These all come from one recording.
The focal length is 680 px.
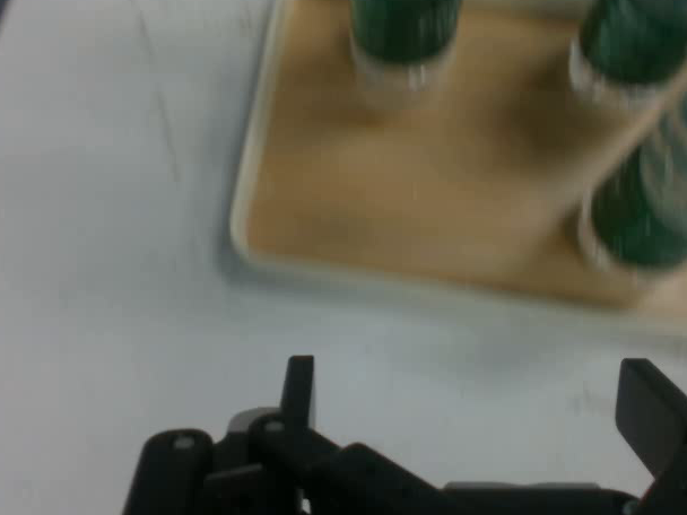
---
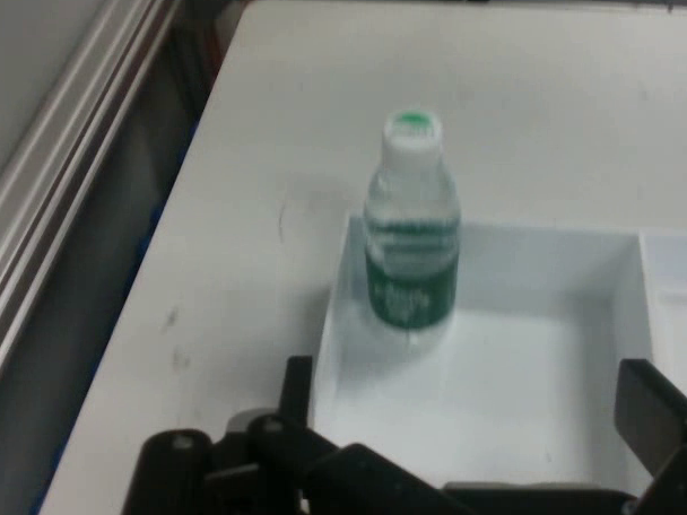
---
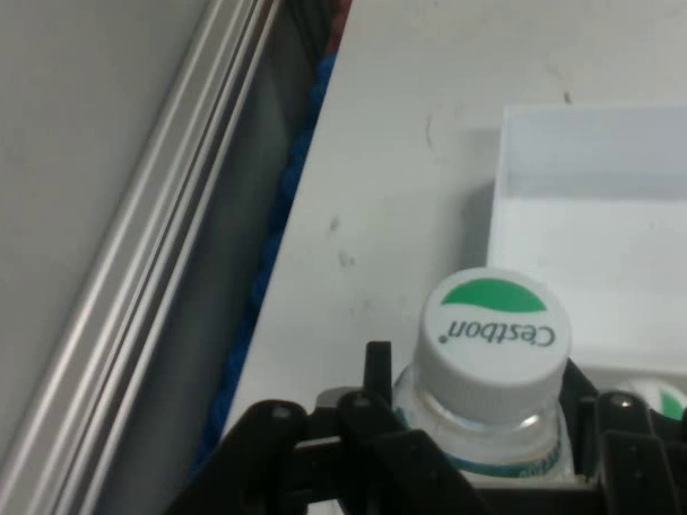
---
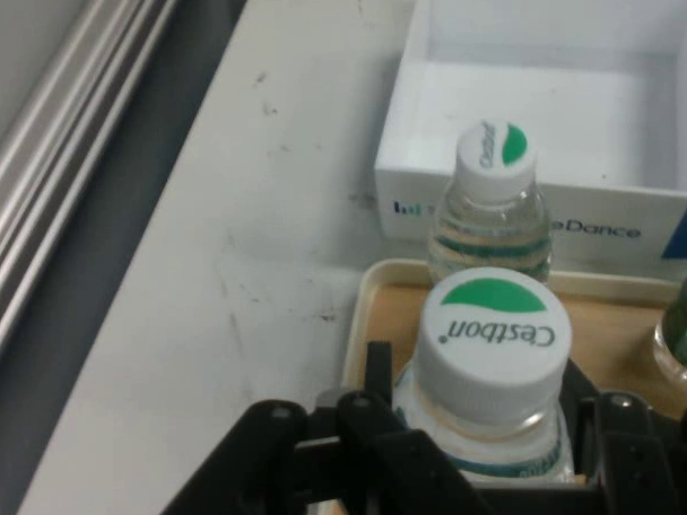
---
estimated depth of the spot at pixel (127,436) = 0.419 metres.
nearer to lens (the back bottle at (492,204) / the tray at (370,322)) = The back bottle.
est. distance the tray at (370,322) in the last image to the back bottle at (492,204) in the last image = 0.170 metres.
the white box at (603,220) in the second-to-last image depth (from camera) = 0.495 metres.
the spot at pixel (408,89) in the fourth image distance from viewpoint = 0.479 metres.
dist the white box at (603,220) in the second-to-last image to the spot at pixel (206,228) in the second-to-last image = 0.472 metres.
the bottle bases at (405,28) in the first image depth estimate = 0.324 metres.
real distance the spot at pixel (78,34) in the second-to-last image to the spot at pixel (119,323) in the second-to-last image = 0.257 metres.
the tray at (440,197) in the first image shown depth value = 0.381 metres.
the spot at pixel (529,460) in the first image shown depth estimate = 0.343 metres.
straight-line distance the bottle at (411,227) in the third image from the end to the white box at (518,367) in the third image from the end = 0.150 metres.
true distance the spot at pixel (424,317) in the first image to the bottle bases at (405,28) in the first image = 0.147 metres.
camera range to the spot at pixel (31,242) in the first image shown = 0.385 metres.
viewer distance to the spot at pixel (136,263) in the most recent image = 0.488 metres.
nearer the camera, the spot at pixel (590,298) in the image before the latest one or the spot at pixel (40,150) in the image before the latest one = The spot at pixel (590,298) in the image before the latest one.
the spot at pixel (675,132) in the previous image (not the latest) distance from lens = 0.475 metres.
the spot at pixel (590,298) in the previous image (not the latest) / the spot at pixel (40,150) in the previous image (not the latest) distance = 0.445 metres.
